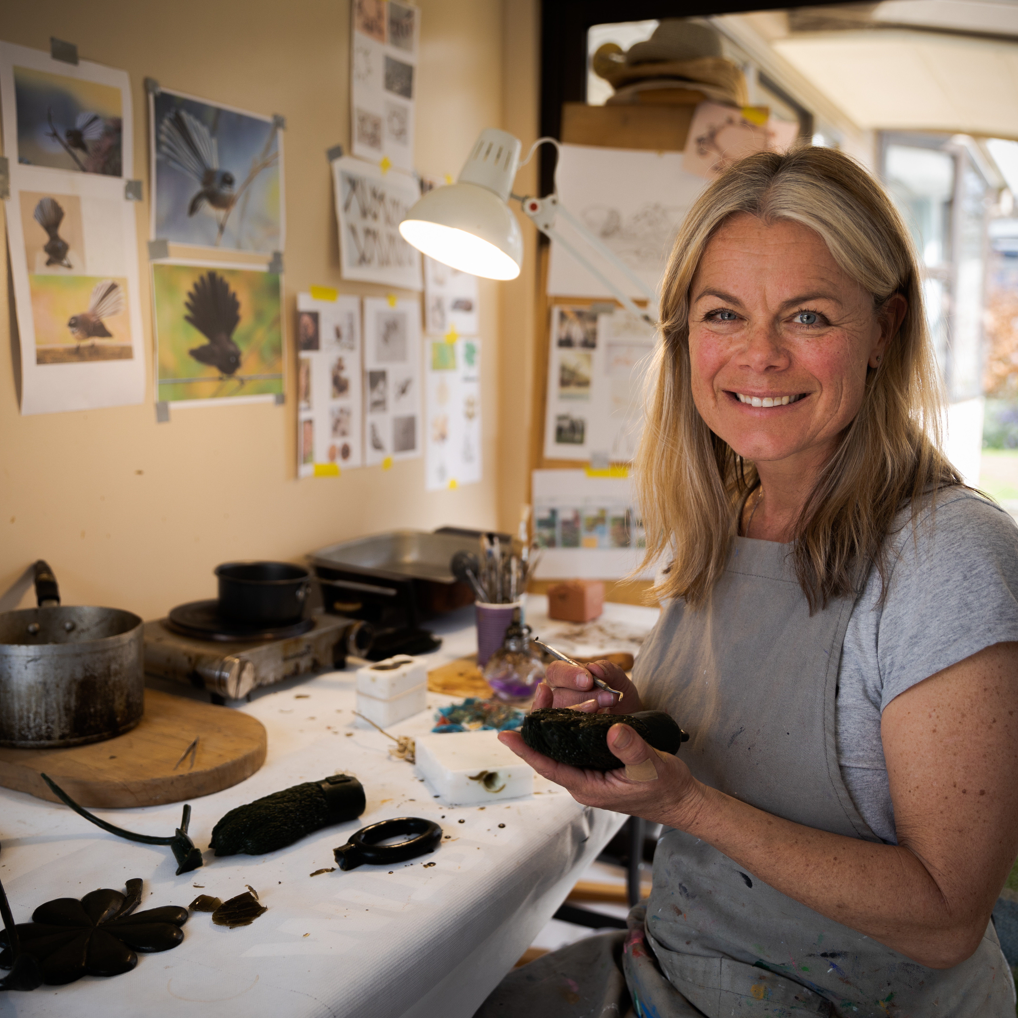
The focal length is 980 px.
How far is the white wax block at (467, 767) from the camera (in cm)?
139.0
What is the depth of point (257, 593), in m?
1.80
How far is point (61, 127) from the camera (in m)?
1.65
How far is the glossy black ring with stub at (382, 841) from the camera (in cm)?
121.5
